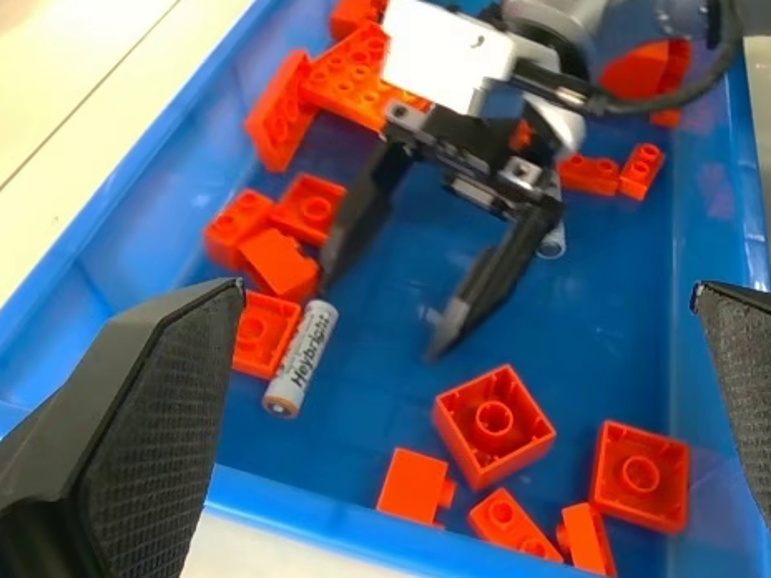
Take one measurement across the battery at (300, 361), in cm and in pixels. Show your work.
Real size ≈ 4.4 cm
Endpoints: (276, 414), (328, 304)
Apparent size = √((328 − 276)² + (414 − 304)²) = 122 px
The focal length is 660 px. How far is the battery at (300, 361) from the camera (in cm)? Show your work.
Distance = focal length × real size / apparent size = 660 × 4.4 / 122 = 23.8 cm
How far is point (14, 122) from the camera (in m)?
0.331
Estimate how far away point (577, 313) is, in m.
0.270
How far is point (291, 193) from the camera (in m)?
0.287
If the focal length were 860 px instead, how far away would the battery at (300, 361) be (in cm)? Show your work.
Distance = focal length × real size / apparent size = 860 × 4.4 / 122 = 31.0 cm
